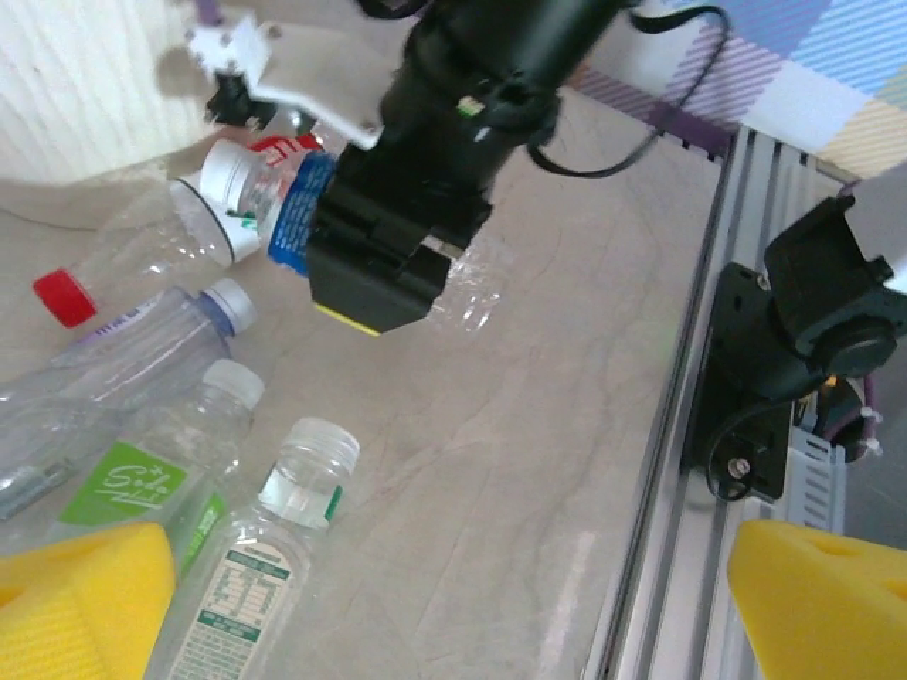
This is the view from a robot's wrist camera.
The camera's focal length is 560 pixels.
1. hmm, the green label seen at <131, 485>... left of my hand or right?
left
2. If I'm looking through this camera, how far away is the green label seen at <131, 485>?
25.5 cm
